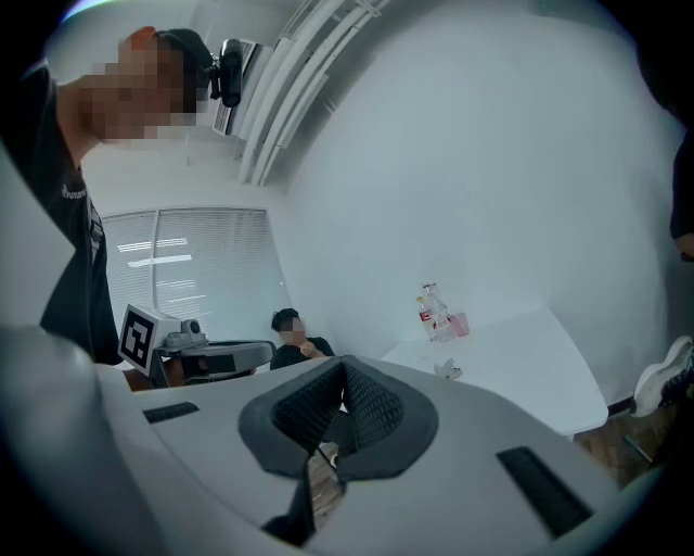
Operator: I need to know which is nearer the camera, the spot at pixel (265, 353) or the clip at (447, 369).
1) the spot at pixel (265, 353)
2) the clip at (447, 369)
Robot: 1
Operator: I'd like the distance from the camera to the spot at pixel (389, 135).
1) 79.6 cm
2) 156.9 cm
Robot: 1
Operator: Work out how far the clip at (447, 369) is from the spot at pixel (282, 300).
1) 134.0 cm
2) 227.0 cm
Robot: 1
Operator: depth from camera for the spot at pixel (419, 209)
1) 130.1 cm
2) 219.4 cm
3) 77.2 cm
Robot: 3
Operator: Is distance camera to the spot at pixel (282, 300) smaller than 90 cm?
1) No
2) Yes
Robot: 1
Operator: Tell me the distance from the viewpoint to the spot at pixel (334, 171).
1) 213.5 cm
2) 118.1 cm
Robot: 2
